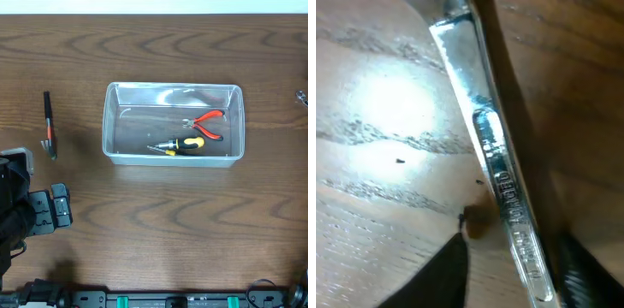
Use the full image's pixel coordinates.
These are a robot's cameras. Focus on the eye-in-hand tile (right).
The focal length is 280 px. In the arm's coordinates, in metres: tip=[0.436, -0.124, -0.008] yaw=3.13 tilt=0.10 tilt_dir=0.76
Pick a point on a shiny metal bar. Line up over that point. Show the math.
Shiny metal bar: pixel (496, 171)
Where the gripper would land: (510, 254)
Offset right in the image ≈ -0.004 m
Offset up in the image ≈ 0.035 m
Image right, in the arm's axes = (cos(yaw), sin(yaw)) = (cos(3.13), sin(3.13)) = (-1.000, 0.012)
Image up, in the arm's axes = (-sin(yaw), cos(yaw)) = (-0.012, -1.000)
Move = offset right × image right + offset up × image up = -0.004 × (-1.000, 0.012) + 0.035 × (-0.012, -1.000) = (0.004, -0.035) m
Goal = tip + move = (0.436, -0.124) + (0.004, -0.035) = (0.440, -0.159) m
Length of the move = √(0.004² + (-0.035)²) = 0.035 m
Lined up before the move (within 0.02 m)? 0.035 ≥ 0.02, so no
